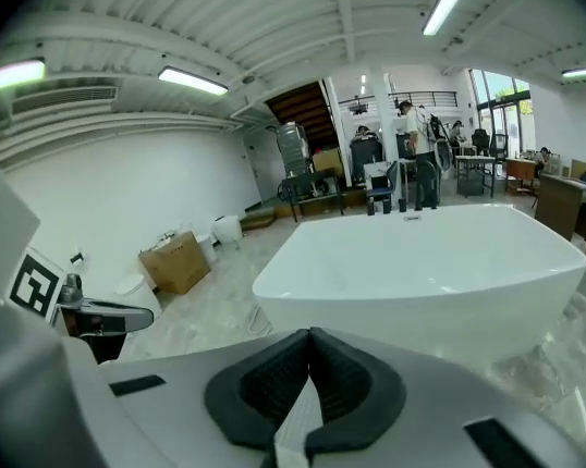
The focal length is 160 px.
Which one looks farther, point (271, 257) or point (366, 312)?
point (271, 257)

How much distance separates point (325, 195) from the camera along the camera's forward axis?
125.90 inches

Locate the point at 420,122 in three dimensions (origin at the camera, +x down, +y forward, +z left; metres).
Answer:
(-1.636, 1.687, -1.747)

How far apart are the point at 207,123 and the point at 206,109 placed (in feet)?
0.952

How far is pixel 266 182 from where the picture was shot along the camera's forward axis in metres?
5.023

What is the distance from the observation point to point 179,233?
93.03 inches

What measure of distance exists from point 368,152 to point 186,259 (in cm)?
356.5

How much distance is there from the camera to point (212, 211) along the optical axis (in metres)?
3.350

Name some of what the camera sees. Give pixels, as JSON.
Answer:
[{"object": "mat", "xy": [295, 430]}]

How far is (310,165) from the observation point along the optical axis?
127.14 inches

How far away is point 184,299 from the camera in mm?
1733

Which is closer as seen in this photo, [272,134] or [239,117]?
[239,117]

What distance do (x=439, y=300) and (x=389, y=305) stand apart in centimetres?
14.5

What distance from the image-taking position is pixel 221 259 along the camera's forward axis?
2577mm

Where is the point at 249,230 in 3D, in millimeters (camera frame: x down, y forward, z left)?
(-91, 3722, 980)

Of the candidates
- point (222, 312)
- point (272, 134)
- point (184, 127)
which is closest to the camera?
point (222, 312)

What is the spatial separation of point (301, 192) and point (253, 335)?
9.809ft

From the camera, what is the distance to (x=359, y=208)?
9.555ft
